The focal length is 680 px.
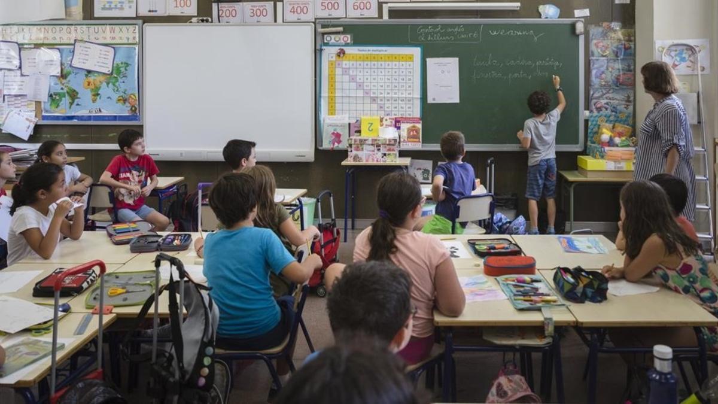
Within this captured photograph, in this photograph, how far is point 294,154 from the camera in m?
6.55

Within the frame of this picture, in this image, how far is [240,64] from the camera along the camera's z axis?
21.4ft

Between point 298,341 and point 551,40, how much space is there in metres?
4.04

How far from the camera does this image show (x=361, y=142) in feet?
20.0

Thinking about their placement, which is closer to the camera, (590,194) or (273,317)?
(273,317)

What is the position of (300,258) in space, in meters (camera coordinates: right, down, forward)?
(-0.26, 0.25, 3.03)

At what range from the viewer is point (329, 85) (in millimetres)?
6469

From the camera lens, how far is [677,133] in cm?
409

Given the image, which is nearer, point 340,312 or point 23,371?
point 340,312

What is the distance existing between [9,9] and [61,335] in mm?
5027

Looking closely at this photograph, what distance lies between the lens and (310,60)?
6453 mm

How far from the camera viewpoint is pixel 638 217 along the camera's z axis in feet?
8.53

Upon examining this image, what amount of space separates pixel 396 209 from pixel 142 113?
4837 mm

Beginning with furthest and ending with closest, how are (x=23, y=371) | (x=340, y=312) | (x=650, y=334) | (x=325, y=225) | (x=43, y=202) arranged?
(x=325, y=225), (x=43, y=202), (x=650, y=334), (x=23, y=371), (x=340, y=312)

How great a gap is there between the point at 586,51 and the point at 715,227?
6.48 ft

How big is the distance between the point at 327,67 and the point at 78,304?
4.32m

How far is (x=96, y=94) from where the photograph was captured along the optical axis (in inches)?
262

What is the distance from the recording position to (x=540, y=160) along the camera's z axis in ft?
20.1

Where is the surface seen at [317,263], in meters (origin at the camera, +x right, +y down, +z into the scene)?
(-0.16, 0.24, 2.66)

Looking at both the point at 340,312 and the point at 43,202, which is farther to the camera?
the point at 43,202

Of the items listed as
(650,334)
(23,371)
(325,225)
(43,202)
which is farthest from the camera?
(325,225)

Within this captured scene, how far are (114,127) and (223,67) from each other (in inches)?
49.5

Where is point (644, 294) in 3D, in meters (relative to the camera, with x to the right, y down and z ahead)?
(1.06, 0.34, 2.51)
